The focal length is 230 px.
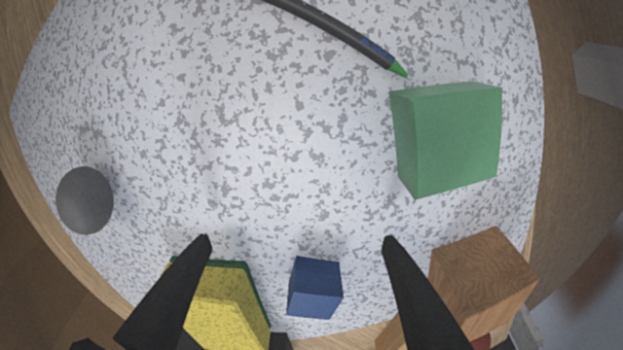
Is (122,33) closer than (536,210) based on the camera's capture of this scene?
Yes

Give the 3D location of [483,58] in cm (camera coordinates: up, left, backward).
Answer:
(5.8, -8.5, -8.1)

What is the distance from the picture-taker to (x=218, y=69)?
0.285 feet

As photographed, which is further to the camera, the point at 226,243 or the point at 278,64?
the point at 226,243

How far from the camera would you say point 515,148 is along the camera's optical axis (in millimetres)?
102

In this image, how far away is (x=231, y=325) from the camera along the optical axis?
118mm

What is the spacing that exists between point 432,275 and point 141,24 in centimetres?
23.0

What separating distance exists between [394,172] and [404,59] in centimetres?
5.4

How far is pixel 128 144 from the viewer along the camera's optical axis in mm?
100

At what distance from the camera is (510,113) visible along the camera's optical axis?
9.3 cm

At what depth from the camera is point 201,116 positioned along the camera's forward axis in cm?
9.6

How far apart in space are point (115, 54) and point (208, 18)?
0.06 meters

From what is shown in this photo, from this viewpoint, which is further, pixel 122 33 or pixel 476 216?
pixel 476 216

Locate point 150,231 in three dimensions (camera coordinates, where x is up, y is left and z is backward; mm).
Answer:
(-39, 111, -128)

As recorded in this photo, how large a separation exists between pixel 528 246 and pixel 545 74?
133.4 cm

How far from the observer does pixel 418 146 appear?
0.254 feet

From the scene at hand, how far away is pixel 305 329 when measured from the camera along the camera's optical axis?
180 mm
